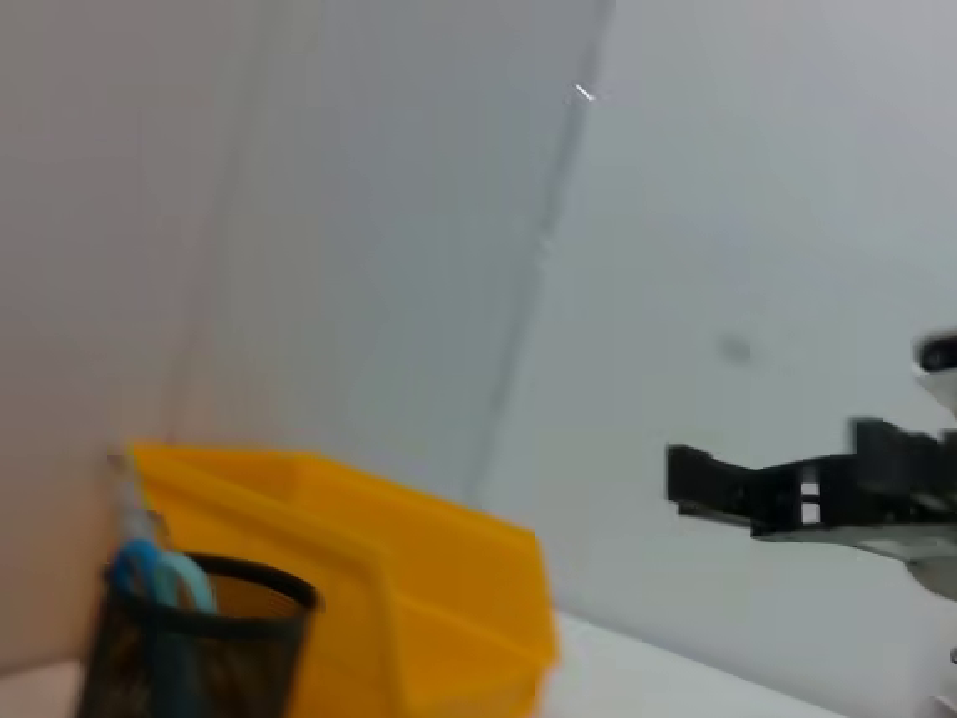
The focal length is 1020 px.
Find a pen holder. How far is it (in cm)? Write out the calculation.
Location: (174, 695)
Endpoints: (86, 666), (285, 712)
Span in pixels = √((285 − 86)² + (712 − 666)²) = 204 px
True span ≈ 7.4 cm
Depth = focal length × true span / span in pixels = 1020 × 7.4 / 204 = 37.0 cm
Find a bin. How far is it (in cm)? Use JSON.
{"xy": [417, 620], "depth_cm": 59.5}
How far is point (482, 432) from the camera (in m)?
0.931
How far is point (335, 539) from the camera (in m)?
0.467
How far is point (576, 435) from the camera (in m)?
0.917
